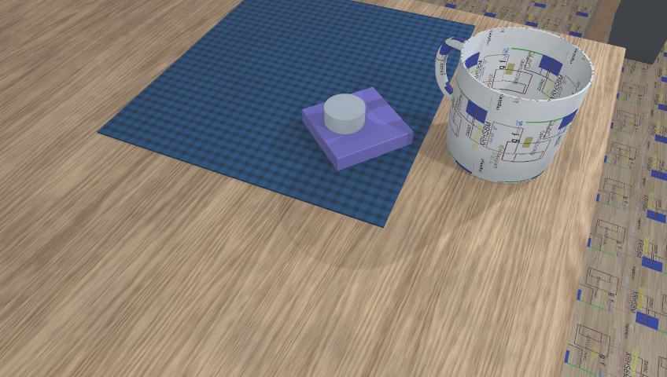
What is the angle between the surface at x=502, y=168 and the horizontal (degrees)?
86
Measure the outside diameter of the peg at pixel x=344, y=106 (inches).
1.5
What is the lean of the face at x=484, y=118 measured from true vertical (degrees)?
1
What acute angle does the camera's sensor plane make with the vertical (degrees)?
49
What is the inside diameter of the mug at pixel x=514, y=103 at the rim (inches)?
3.8
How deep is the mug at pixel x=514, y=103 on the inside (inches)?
3.4
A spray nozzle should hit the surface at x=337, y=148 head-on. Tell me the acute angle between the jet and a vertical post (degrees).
0
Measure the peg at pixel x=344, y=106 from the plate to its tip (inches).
0.6
